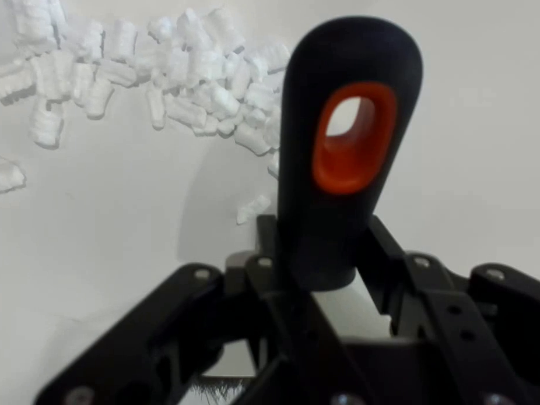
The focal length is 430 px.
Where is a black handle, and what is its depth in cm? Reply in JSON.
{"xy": [355, 60], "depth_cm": 9.9}
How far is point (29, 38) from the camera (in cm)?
30.0
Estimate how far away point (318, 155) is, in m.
0.122
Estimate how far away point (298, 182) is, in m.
0.130
